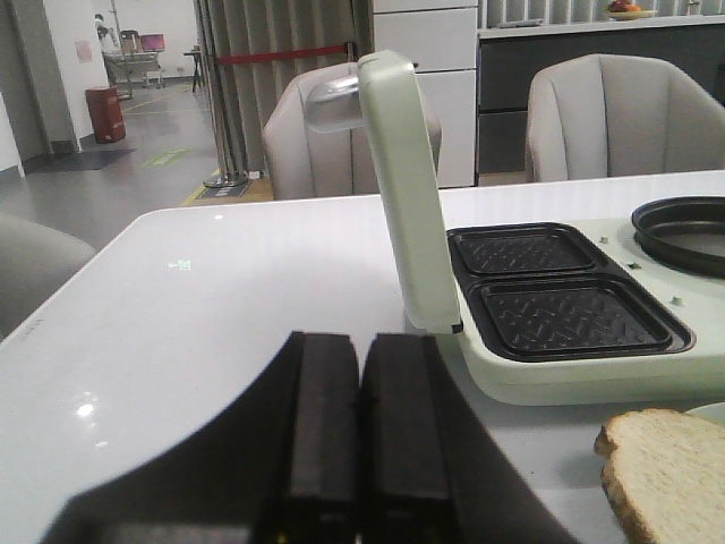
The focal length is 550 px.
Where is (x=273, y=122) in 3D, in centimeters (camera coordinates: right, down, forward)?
(-23.8, -32.8, 147.6)

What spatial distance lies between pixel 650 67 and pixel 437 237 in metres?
1.31

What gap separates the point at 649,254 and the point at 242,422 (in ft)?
1.60

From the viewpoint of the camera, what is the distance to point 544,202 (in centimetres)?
83.1

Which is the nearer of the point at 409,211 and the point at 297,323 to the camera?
the point at 409,211

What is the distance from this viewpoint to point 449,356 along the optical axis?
452 millimetres

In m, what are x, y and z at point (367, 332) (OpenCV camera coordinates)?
(0.004, 0.080, 0.518)

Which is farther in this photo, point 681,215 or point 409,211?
point 681,215

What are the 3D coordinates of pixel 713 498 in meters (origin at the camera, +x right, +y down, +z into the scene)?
(0.182, 0.131, 0.291)

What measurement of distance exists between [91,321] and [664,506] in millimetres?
521

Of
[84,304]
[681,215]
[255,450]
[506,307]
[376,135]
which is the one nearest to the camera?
[255,450]

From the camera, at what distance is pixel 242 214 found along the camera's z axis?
86.6 cm

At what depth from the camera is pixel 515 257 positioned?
0.52 metres

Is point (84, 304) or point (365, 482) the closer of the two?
point (365, 482)

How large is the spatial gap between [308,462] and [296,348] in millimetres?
30

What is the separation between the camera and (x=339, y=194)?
1.63 meters

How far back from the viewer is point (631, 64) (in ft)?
4.52

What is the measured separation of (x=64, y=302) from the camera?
618 mm

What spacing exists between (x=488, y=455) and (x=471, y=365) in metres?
0.31

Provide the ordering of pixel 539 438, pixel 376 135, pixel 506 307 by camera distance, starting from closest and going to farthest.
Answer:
pixel 376 135, pixel 539 438, pixel 506 307

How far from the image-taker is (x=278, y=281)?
63.2 centimetres

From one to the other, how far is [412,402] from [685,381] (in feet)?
1.12

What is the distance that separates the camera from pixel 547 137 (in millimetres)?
1318
